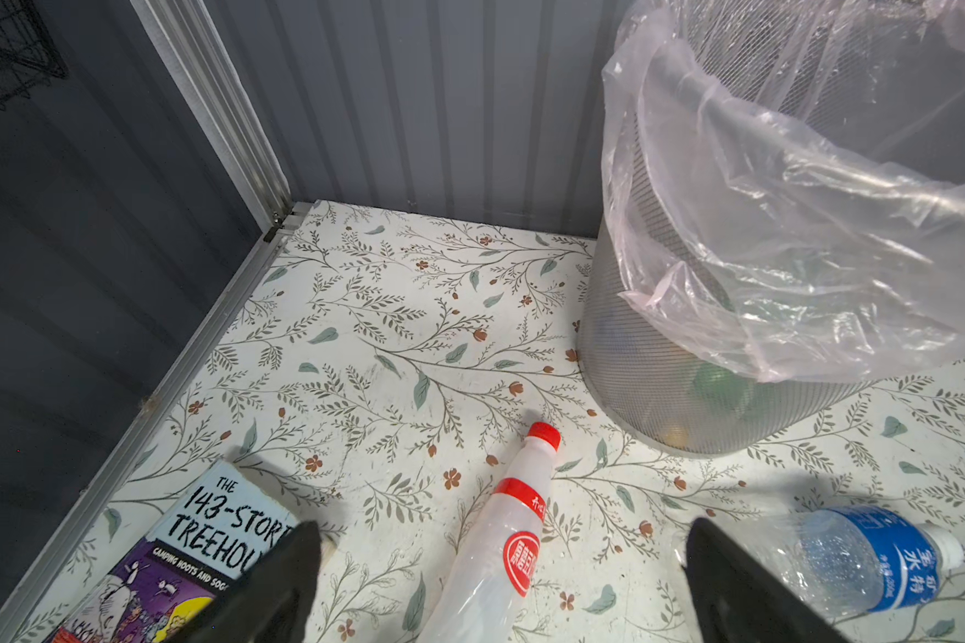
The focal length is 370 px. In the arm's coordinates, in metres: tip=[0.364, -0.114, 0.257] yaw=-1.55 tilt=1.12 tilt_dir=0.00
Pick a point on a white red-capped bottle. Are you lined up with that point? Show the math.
White red-capped bottle: pixel (504, 548)
Where the gripper would land, going straight down: (487, 599)
Gap right in the image: about 0.012 m
Gap up in the image: about 0.028 m
Image right, in the arm's axes = (cos(yaw), sin(yaw)) = (cos(-1.55), sin(-1.55)) = (0.021, -1.000)
Image up, in the arm's axes = (-sin(yaw), cos(yaw)) = (1.000, 0.021)
Move = gap right * image right + gap up * image up = 0.012 * (0.021, -1.000) + 0.028 * (1.000, 0.021) = (0.028, -0.011) m
New position = tip + move = (0.364, -0.114) + (0.028, -0.011) = (0.392, -0.125) m
Length of the move = sqrt(0.028^2 + (-0.011)^2) = 0.030 m
Lined up (within 0.02 m)? 0.030 >= 0.02, so no
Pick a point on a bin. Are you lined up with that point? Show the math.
Bin: pixel (658, 353)
Where the gripper would land, going straight down: (487, 599)
Gap right in the image: about 0.119 m
Gap up in the image: about 0.129 m
Image right, in the arm's axes = (cos(yaw), sin(yaw)) = (cos(-1.55), sin(-1.55)) = (0.021, -1.000)
Image up, in the arm's axes = (-sin(yaw), cos(yaw)) = (1.000, 0.021)
Move = gap right * image right + gap up * image up = 0.119 * (0.021, -1.000) + 0.129 * (1.000, 0.021) = (0.131, -0.116) m
New position = tip + move = (0.364, -0.114) + (0.131, -0.116) = (0.495, -0.230) m
Length of the move = sqrt(0.131^2 + (-0.116)^2) = 0.175 m
Lined up (within 0.02 m)? 0.175 >= 0.02, so no
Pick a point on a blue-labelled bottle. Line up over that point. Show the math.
Blue-labelled bottle: pixel (853, 559)
Where the gripper would land, going straight down: (487, 599)
Gap right in the image: about 0.259 m
Gap up in the image: about 0.019 m
Image right, in the arm's axes = (cos(yaw), sin(yaw)) = (cos(-1.55), sin(-1.55)) = (0.021, -1.000)
Image up, in the arm's axes = (-sin(yaw), cos(yaw)) = (1.000, 0.021)
Move = gap right * image right + gap up * image up = 0.259 * (0.021, -1.000) + 0.019 * (1.000, 0.021) = (0.024, -0.259) m
New position = tip + move = (0.364, -0.114) + (0.024, -0.259) = (0.388, -0.373) m
Length of the move = sqrt(0.024^2 + (-0.259)^2) = 0.260 m
Lined up already (within 0.02 m)? 0.260 >= 0.02, so no
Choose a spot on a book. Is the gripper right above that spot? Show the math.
Book: pixel (162, 570)
Where the gripper would land, going straight down: (487, 599)
Gap right in the image: about -0.240 m
Gap up in the image: about 0.021 m
Image right, in the arm's axes = (cos(yaw), sin(yaw)) = (cos(-1.55), sin(-1.55)) = (0.021, -1.000)
Image up, in the arm's axes = (-sin(yaw), cos(yaw)) = (1.000, 0.021)
Move = gap right * image right + gap up * image up = -0.240 * (0.021, -1.000) + 0.021 * (1.000, 0.021) = (0.016, 0.240) m
New position = tip + move = (0.364, -0.114) + (0.016, 0.240) = (0.380, 0.126) m
Length of the move = sqrt(0.016^2 + 0.240^2) = 0.241 m
Lined up (within 0.02 m)? 0.241 >= 0.02, so no
